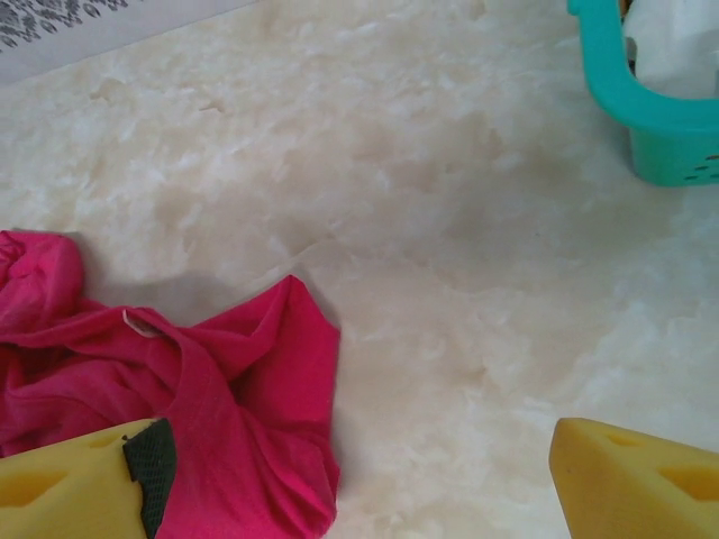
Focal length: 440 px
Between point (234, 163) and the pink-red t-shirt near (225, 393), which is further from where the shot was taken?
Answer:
That would be point (234, 163).
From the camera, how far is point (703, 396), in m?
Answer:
About 0.200 m from the camera.
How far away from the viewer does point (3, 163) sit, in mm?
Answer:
470 mm from the camera.
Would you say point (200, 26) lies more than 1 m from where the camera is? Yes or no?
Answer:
No.
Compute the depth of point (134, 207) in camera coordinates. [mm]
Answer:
Approximately 375 mm.
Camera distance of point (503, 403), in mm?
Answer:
About 227 mm from the camera.
